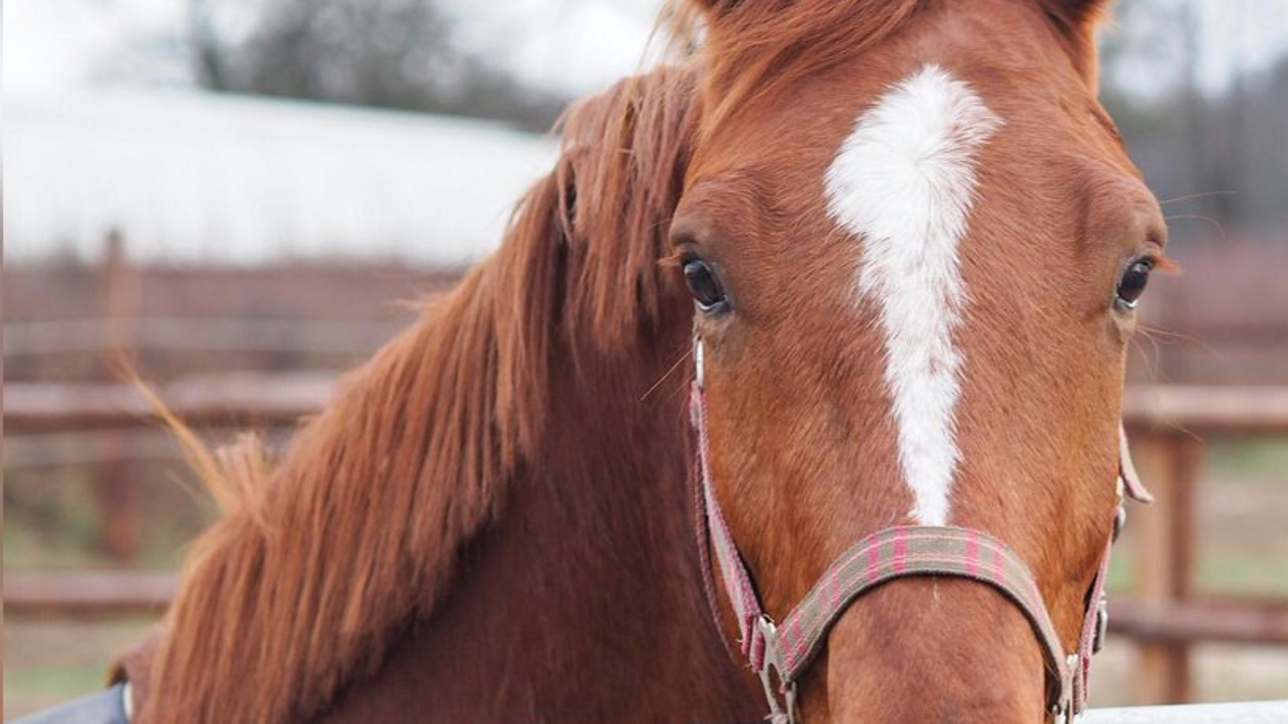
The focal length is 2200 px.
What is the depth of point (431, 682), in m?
1.425
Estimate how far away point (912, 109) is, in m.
1.284
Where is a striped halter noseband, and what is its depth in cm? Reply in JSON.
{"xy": [875, 570], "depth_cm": 121.4}
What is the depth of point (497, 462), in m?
1.416
